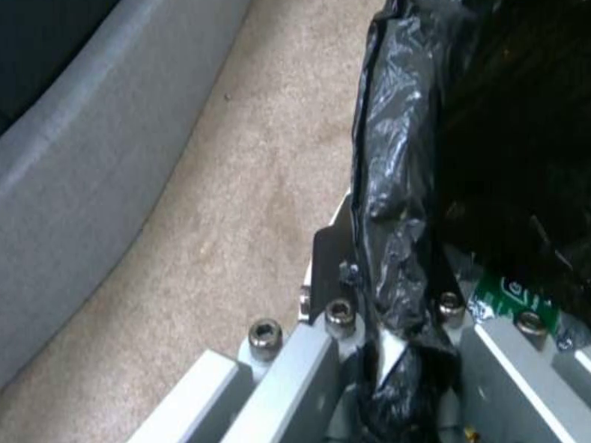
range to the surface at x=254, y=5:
773 millimetres
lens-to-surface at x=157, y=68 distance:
515 millimetres
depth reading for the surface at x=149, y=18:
482 millimetres
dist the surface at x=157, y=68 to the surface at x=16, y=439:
391 millimetres
